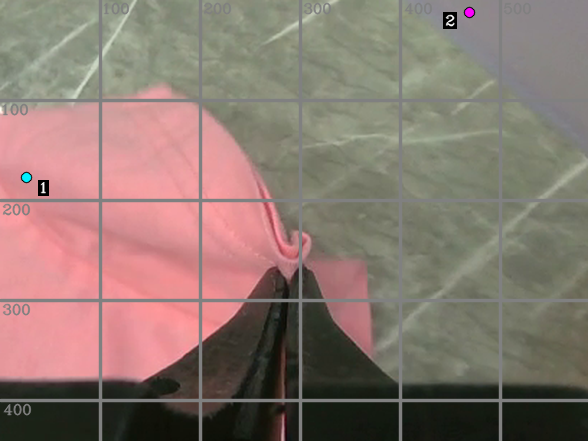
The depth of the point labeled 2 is 11 in.
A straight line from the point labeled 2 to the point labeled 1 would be 8 in long.
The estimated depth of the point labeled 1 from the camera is 9 in.
